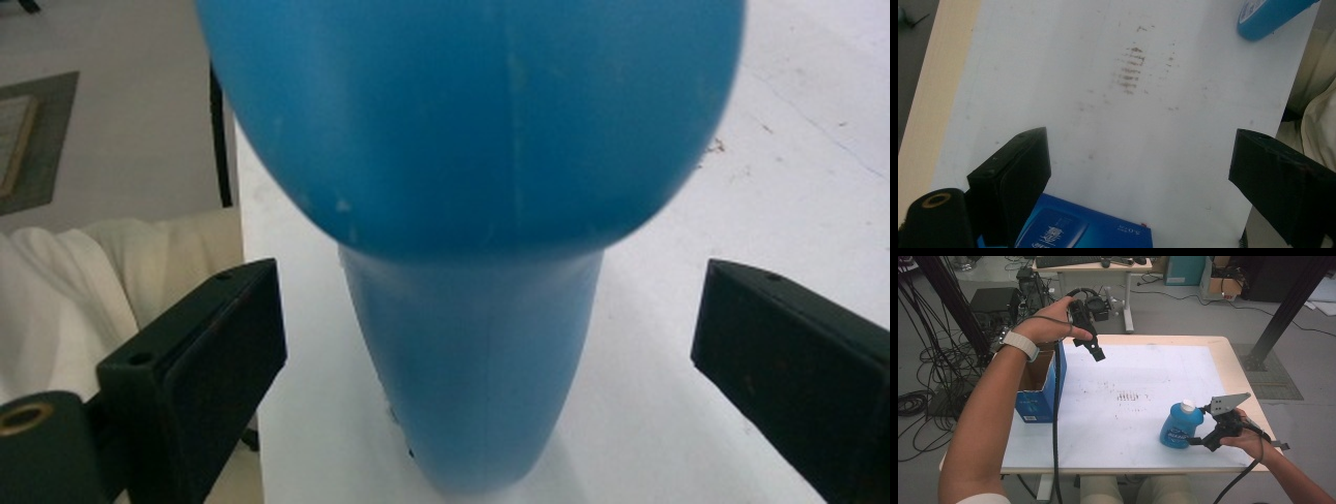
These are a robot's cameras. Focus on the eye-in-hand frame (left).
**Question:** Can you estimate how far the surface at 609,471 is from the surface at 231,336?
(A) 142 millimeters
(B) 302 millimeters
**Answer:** A

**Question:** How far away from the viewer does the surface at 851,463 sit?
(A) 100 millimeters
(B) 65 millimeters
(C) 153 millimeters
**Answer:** B

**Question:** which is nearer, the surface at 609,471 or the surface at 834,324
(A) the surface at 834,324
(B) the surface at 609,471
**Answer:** A

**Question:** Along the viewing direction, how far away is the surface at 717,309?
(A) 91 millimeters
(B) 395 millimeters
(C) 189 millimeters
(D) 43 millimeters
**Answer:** A

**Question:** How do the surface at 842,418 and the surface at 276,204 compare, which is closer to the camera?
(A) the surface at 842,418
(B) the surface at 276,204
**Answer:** A

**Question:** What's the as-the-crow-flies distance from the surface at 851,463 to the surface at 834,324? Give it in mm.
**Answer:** 20 millimeters.

